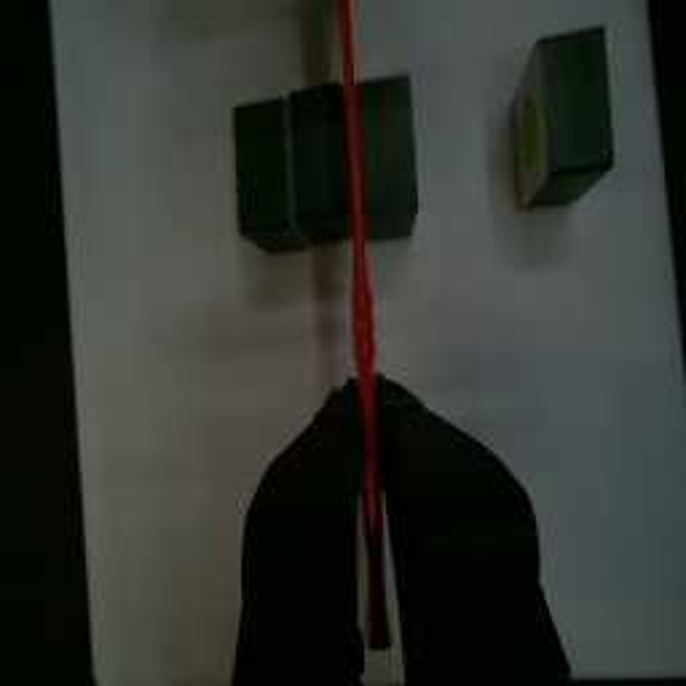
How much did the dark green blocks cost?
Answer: The photo doesn't show what the blocks cost, so I can't tell.
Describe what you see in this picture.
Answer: A black gripper holds a long, thin red object that stretches up to the top edge of a dimly lit view. Beyond it, dark green blocks sit on a pale white surface, some close together near the middle and one apart on the right. The areas beyond the sides of the white surface are nearly black.
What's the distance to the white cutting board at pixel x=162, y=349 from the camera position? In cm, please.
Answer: about 20.2 cm
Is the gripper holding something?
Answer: Yes, a thin item is held between its jaws.
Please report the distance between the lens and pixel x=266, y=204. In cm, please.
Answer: about 15.6 cm
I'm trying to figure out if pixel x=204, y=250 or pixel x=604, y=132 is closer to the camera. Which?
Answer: pixel x=604, y=132
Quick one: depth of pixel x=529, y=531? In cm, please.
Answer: about 7.2 cm
